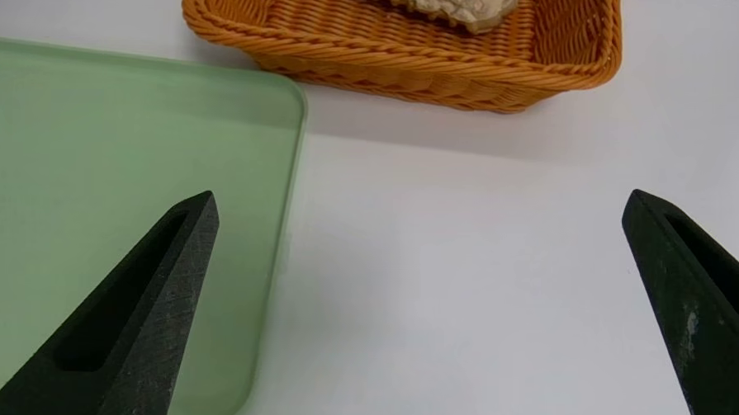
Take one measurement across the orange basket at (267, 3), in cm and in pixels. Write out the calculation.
True size ≈ 29.2 cm
Edges: (187, 21), (619, 21)
Apparent size = 619 - 187 = 432 px
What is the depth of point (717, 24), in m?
0.488
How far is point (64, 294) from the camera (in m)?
0.356
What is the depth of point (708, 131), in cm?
44.1
